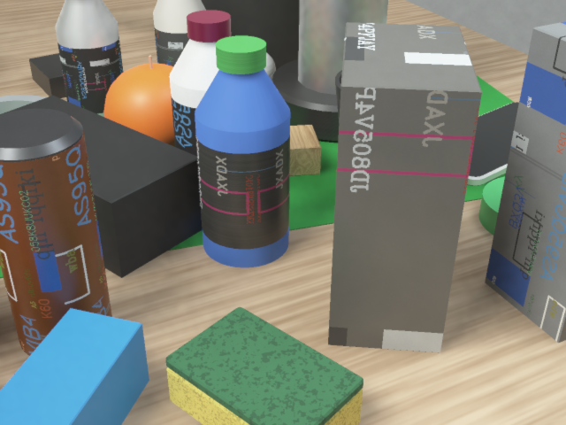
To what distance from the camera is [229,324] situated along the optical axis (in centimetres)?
39.0

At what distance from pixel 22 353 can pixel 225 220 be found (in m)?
0.144

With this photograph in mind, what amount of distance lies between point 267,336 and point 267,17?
0.435m

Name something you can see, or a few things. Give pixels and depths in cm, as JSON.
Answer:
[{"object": "can", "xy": [48, 223], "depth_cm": 35.7}, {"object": "sponge", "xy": [260, 377], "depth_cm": 35.7}, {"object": "box", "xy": [400, 182], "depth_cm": 36.0}, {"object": "bottle", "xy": [243, 158], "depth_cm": 44.0}]

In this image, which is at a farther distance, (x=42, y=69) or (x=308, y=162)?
(x=42, y=69)

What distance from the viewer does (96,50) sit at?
0.623 m

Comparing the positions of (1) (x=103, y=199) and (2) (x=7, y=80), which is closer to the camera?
(1) (x=103, y=199)

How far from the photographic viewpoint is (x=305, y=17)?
0.624 m

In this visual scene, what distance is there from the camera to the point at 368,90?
0.336 metres

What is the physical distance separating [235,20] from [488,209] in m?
0.342

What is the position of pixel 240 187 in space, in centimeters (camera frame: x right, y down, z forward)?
(-2.6, -1.6, 45.1)

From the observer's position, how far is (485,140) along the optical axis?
626mm

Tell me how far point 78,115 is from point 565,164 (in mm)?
346

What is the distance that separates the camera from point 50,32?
89.0cm

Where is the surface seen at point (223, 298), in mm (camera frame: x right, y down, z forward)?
(-37, 54, 457)

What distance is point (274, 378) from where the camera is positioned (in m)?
0.356

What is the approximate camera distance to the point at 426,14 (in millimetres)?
958

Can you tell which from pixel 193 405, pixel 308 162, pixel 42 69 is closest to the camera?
pixel 193 405
